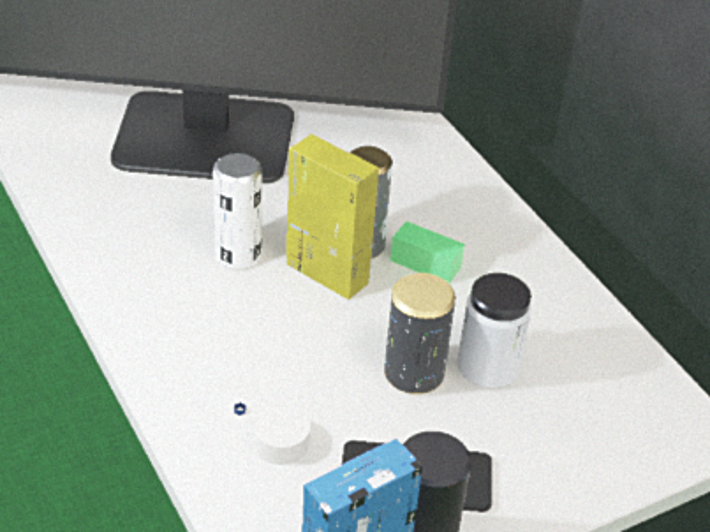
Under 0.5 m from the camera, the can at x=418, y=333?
No
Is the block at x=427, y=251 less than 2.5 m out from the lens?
Yes
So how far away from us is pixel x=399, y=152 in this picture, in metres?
Approximately 1.71 m
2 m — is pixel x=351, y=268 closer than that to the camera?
Yes
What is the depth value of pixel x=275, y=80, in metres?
Approximately 1.63 m
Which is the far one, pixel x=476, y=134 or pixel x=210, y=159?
Pixel x=476, y=134
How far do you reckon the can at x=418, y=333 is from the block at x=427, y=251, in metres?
Approximately 0.20 m
